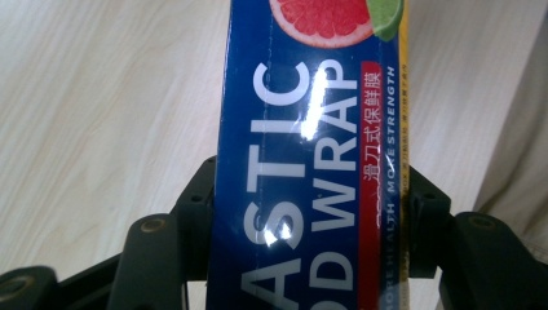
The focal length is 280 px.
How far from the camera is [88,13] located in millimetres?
187

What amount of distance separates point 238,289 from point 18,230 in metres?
0.196

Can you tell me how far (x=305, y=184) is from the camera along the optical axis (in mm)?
61

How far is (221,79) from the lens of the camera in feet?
0.637

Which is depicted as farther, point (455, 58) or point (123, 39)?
point (455, 58)

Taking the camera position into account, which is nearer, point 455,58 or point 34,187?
point 34,187

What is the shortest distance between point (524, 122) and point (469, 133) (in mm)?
52

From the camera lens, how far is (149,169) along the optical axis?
7.37 inches

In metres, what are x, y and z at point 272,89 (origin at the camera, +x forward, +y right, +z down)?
(0.063, 0.000, -0.015)

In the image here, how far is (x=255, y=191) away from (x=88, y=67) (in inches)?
7.27

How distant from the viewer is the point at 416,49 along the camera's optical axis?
20.8 centimetres

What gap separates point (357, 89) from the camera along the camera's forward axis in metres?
0.061

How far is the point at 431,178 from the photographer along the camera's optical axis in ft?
0.674

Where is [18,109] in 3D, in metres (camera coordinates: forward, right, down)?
(0.181, -0.166, -0.030)

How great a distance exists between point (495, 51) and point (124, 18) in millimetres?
273

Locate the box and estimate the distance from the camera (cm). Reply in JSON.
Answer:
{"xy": [310, 175], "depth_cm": 6.1}

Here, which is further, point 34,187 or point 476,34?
point 476,34

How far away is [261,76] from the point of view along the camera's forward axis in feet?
0.209
